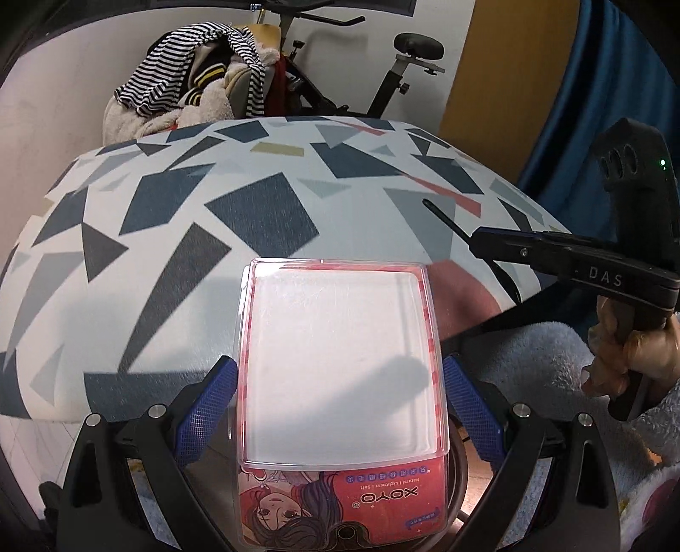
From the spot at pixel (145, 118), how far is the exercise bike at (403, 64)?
approx. 38.2 inches

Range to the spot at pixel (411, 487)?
approx. 3.6 inches

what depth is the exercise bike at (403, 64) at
approx. 29.2 inches

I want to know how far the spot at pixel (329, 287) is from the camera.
approx. 5.3 inches

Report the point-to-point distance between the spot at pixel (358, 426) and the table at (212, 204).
approx. 9.9 inches

